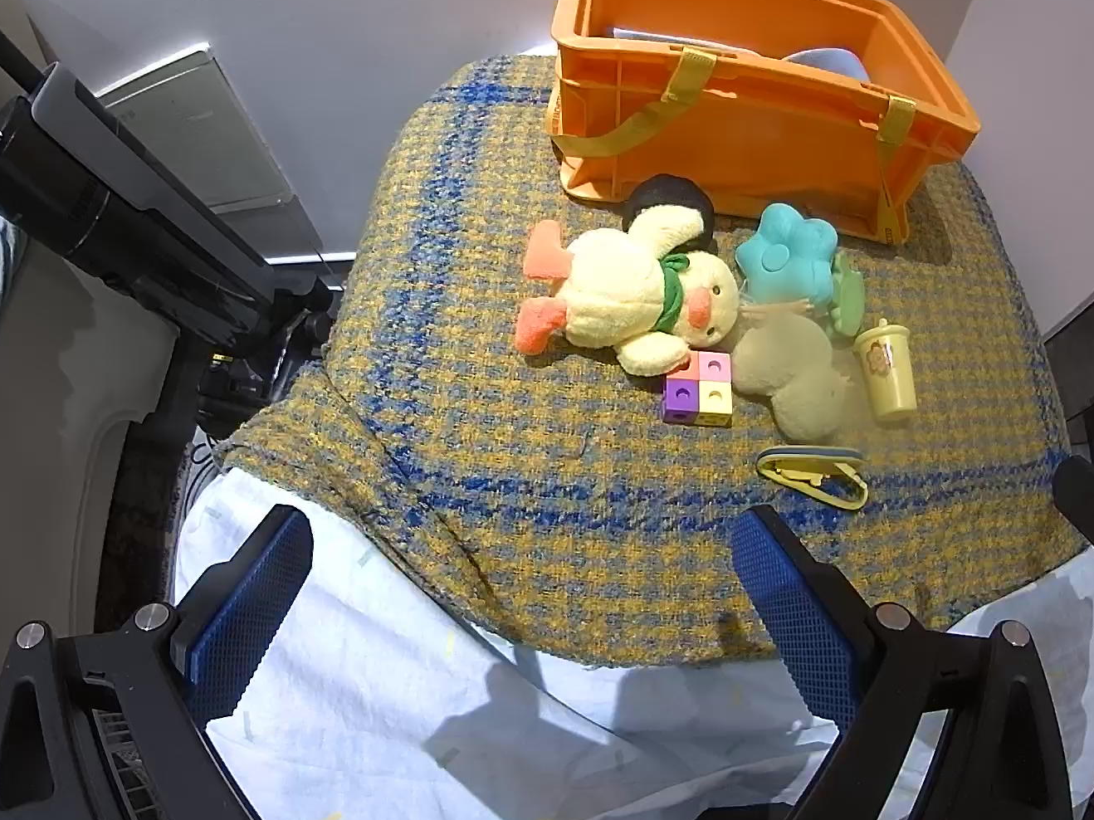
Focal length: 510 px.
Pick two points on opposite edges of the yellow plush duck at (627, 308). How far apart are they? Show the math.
True size ≈ 9.3 cm
Opposite edges: (621, 365), (639, 213)
Apparent size = √((639 - 621)² + (365 - 213)²) = 153 px
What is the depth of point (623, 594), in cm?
25.6
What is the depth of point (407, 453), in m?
0.300
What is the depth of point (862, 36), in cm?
29.2
